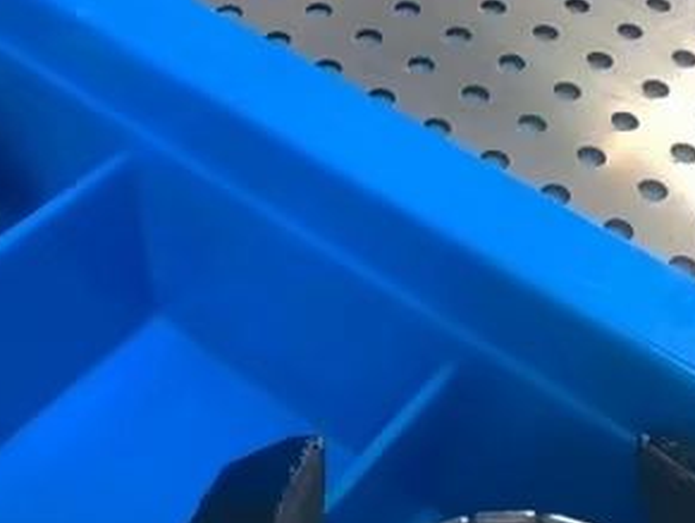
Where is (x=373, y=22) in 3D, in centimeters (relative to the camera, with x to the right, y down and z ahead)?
(0.7, -5.9, 24.5)

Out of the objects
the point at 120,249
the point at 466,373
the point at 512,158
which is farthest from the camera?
the point at 512,158

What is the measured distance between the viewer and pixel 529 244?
111 millimetres

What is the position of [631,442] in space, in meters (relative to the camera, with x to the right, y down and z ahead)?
(0.033, 0.021, 0.108)

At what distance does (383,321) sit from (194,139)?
3.7cm

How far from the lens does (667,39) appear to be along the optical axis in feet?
0.81

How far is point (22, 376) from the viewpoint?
154 mm

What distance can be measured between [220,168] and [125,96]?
0.02 m

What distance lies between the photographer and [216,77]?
13.1 centimetres

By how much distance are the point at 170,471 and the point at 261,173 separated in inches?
2.19

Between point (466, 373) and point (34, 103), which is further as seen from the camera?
point (34, 103)

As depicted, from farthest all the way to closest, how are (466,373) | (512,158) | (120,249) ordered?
1. (512,158)
2. (120,249)
3. (466,373)

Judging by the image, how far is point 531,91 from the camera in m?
0.23

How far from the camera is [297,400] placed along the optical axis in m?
0.16

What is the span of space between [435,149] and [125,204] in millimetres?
56

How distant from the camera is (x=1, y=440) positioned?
15.7cm

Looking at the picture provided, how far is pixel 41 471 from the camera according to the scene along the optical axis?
0.15 metres

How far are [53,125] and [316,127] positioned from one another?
0.185ft

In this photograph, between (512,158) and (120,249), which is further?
(512,158)

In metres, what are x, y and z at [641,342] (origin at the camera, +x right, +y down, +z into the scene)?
(0.032, 0.009, 0.102)

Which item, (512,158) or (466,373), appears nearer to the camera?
(466,373)

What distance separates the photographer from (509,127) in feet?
0.72

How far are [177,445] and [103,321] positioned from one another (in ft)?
0.08
